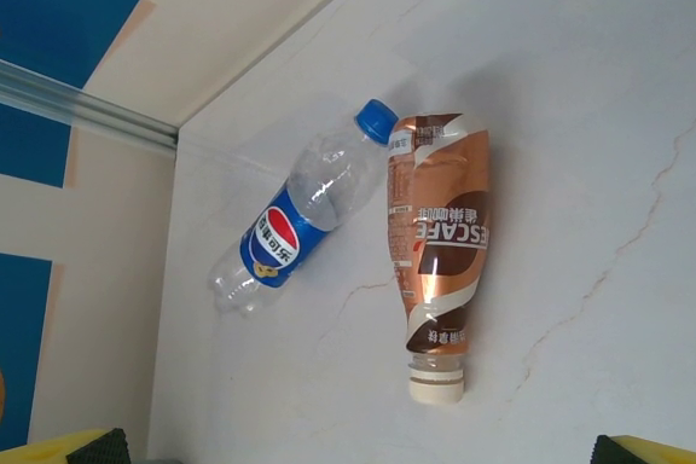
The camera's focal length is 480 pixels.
**Is 'go right' good advice for getting the gripper to the brown bottle at x=440, y=155, judging by the camera view?**
yes

**If you push the brown bottle at x=440, y=155 sideways from its left side, as seen from the camera, does it move toward the gripper or away from the gripper?**
away from the gripper

**If horizontal pixel positions are counted from the image's left edge, is the white cap at x=429, y=387's value smaller or larger than the gripper's?**
larger

**Scanning this photo from top to bottom, which of the white cap at x=429, y=387 or the brown bottle at x=440, y=155 do you reach last?**
the white cap

